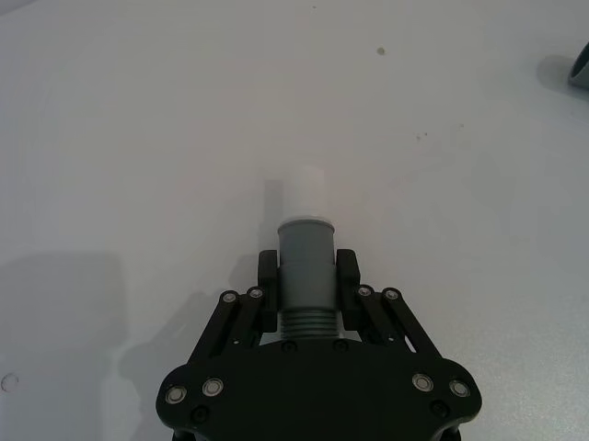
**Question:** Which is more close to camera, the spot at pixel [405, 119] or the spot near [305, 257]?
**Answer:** The spot near [305, 257]

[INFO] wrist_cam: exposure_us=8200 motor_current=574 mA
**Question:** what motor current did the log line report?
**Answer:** The log reported a motor current of 574 mA.

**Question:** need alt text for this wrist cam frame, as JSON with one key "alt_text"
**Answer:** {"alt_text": "Black robot gripper holding a grey cylindrical part with a ribbed section over a pale, lightly marked surface"}

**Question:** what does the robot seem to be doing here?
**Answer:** It seems to be gripping a grey cylindrical part over a pale surface, probably to pick it up or place it.

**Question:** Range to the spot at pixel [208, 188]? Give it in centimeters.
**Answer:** About 19.6 centimeters

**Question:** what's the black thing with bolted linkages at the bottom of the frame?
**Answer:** It's a two-finger robot gripper.

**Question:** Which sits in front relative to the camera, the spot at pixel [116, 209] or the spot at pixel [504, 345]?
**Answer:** The spot at pixel [504, 345]

